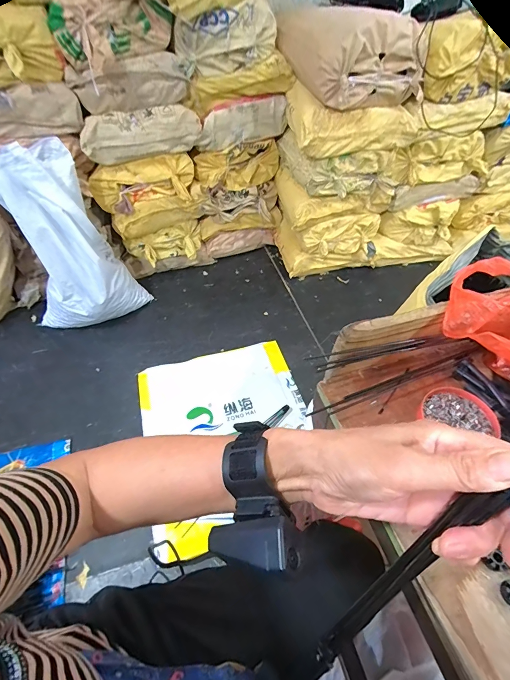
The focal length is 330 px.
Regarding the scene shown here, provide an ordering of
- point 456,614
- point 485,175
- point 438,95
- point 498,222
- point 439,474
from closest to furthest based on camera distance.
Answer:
point 439,474, point 456,614, point 438,95, point 485,175, point 498,222

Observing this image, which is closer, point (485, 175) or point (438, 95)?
point (438, 95)

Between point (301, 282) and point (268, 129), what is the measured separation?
2.224 ft

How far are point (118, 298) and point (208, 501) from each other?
1.35m

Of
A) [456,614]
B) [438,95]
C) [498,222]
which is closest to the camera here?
[456,614]

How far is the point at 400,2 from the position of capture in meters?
1.19

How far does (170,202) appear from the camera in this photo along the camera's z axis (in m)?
1.44

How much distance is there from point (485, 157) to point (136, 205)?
1.50 metres

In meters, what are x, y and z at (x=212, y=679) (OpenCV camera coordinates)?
(-0.041, 0.328, 0.319)

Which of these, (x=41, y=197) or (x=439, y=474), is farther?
(x=41, y=197)

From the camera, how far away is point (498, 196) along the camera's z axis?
5.300 ft

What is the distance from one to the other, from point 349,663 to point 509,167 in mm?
1885

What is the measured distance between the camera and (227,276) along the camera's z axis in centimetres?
177.6

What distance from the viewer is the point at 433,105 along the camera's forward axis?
1.21m

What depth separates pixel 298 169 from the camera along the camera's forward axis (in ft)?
4.43

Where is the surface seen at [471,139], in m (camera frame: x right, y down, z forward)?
(0.857, -0.797, 1.351)

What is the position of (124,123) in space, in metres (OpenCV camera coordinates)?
(-0.439, -0.725, 1.126)

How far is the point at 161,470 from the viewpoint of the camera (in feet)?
0.86

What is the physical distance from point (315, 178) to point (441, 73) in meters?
0.50

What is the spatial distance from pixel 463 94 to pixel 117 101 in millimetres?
1193

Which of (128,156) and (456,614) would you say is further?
(128,156)

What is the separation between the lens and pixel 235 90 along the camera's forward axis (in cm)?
118.5

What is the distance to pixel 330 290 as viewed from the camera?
65.84 inches
